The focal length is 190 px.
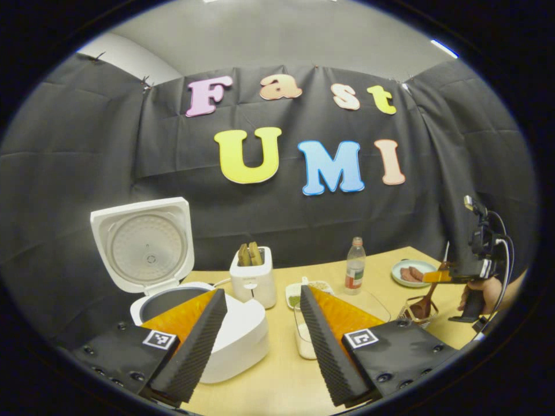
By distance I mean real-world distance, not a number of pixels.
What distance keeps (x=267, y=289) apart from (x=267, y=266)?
8.0 cm

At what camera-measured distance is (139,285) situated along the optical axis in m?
0.297

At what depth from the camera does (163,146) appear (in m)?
0.785

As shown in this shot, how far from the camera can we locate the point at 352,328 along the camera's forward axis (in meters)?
0.074

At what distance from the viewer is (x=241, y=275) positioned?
19.17 inches

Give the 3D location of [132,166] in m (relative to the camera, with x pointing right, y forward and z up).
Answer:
(-0.783, 0.758, 0.266)

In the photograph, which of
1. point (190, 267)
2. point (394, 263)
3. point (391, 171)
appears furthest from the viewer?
point (391, 171)

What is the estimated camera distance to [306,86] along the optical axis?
797 mm

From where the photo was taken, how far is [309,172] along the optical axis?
0.870 meters

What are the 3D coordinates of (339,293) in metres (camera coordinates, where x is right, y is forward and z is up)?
(0.220, 0.552, -0.334)

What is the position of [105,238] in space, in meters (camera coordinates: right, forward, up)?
(-0.307, 0.219, -0.062)

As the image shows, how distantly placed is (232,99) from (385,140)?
86.7cm

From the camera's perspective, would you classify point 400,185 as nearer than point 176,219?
No

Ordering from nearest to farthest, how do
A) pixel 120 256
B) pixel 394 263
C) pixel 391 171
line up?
pixel 120 256, pixel 394 263, pixel 391 171

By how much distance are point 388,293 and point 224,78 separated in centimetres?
136.8

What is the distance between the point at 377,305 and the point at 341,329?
1.728 ft

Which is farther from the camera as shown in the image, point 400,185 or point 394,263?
point 400,185

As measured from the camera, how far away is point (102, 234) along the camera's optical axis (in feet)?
0.697

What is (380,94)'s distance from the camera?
2.706 feet

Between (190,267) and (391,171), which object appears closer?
(190,267)

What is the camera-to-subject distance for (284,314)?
48.2 centimetres

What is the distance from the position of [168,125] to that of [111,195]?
0.515m

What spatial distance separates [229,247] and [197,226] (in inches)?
7.89
